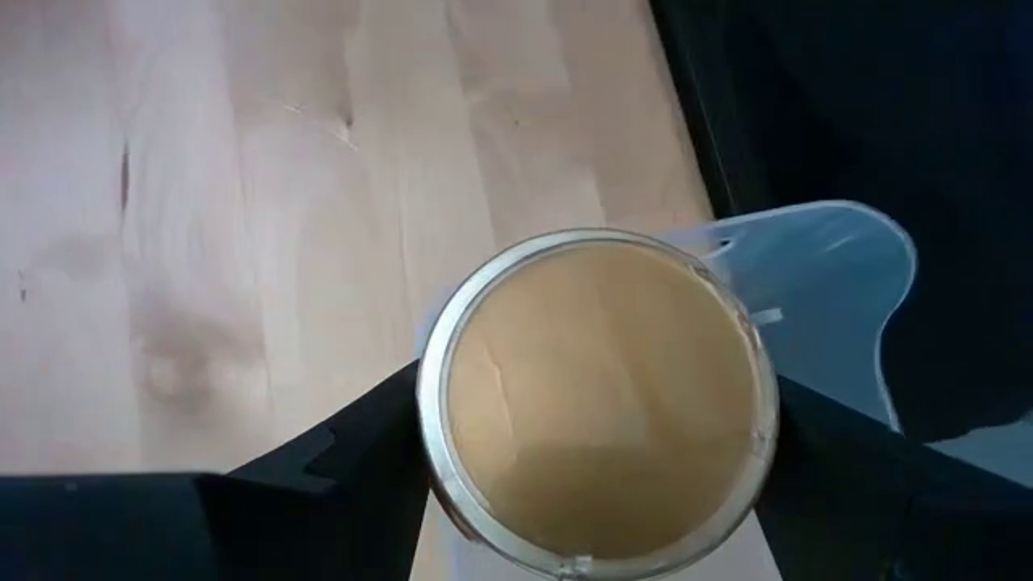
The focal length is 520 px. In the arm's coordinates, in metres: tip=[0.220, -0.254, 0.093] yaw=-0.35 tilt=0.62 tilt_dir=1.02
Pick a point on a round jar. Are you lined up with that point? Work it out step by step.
Round jar: pixel (598, 396)
Spot straight below the gripper: (569, 387)
Gap right in the image ≈ -0.001 m
Gap up in the image ≈ -0.004 m
Image right, in the arm's axes = (cos(yaw), sin(yaw)) = (cos(-0.35), sin(-0.35)) = (0.939, -0.343)
Image up, in the arm's axes = (-sin(yaw), cos(yaw)) = (0.343, 0.939)
Move = gap right * image right + gap up * image up = -0.001 * (0.939, -0.343) + (-0.004) * (0.343, 0.939) = (-0.002, -0.003) m
Goal = tip + move = (0.220, -0.254) + (-0.002, -0.003) = (0.218, -0.257) m
Distance to move = sqrt((-0.002)^2 + (-0.003)^2) = 0.004 m
Lined up (within 0.02 m)? 0.004 < 0.02, so yes
